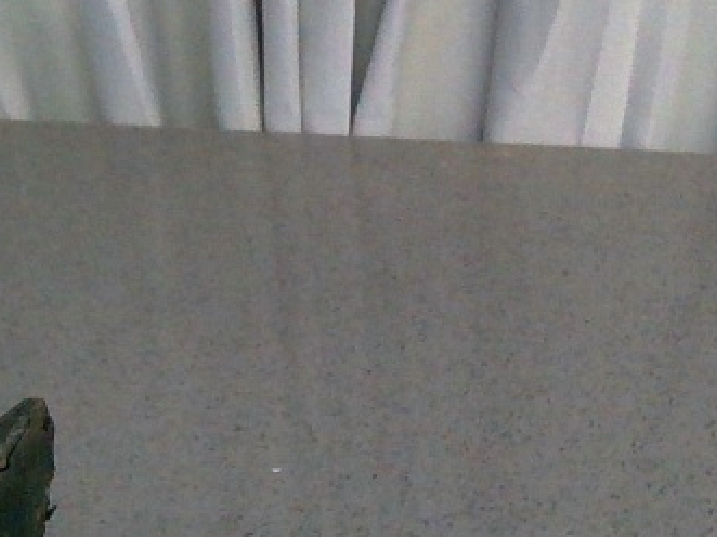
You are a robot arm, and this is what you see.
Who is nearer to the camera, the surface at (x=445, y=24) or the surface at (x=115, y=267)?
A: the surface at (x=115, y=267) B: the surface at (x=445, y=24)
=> A: the surface at (x=115, y=267)
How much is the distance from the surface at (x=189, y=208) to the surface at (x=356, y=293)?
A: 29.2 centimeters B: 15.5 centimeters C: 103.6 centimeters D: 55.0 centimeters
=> B: 15.5 centimeters
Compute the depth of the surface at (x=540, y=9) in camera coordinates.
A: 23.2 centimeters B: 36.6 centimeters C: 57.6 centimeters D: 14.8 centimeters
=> C: 57.6 centimeters
